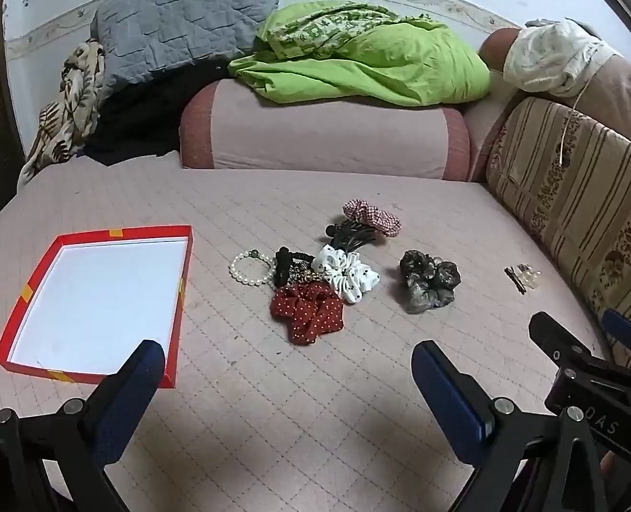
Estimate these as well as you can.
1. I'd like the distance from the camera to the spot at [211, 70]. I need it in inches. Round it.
26
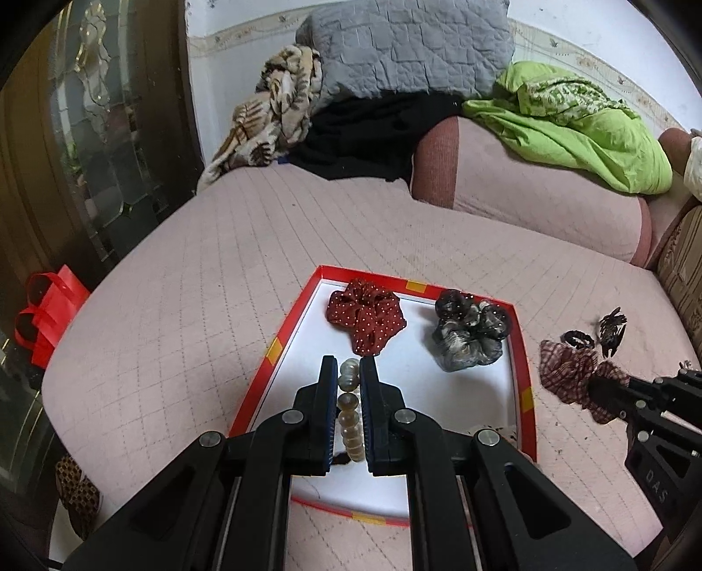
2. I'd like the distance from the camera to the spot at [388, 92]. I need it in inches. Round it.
22
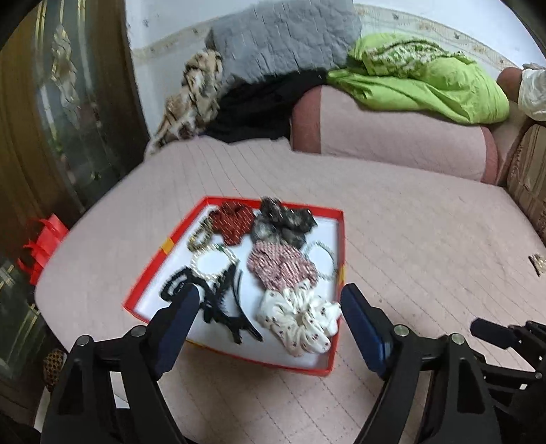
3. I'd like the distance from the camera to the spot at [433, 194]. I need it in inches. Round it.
17
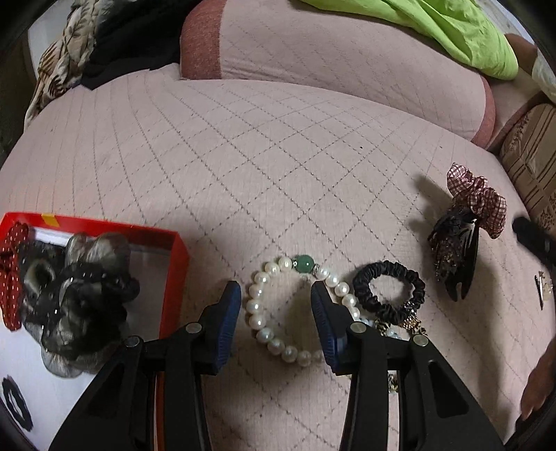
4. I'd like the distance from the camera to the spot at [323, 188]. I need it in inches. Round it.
7
